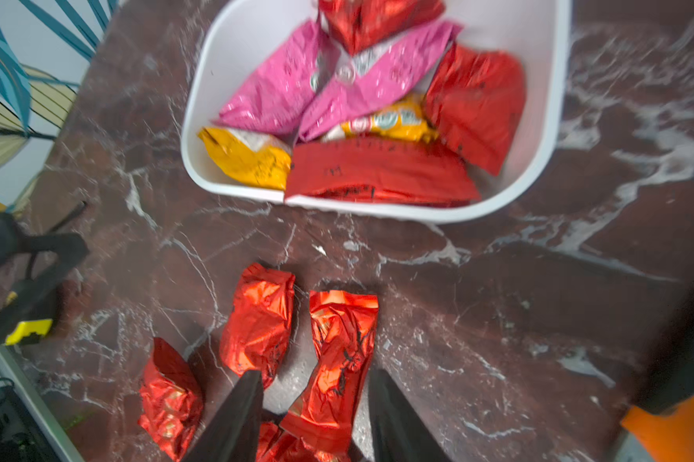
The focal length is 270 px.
> am I lined up on the yellow bag at (253, 157) to within 50 millimeters
Answer yes or no.
no
> Report the distance the white storage box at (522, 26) lies ahead of the fingertips along the gripper's heading. Report lengths in mm.
approximately 131 millimeters
> Compute the lateral displacement of the red tea bag at (169, 391) from the center of the fingertips. Report lengths in mm.
118 millimeters left
> Would a 67 millimeters advance of the TCP along its approach vector fall short of the yellow bag at (253, 157)? Answer yes or no.
yes
> Determine the lateral and vertical displacement of the end effector required to align it with the white storage box in the gripper's own frame. Report lengths in mm.
124 millimeters right, 120 millimeters up
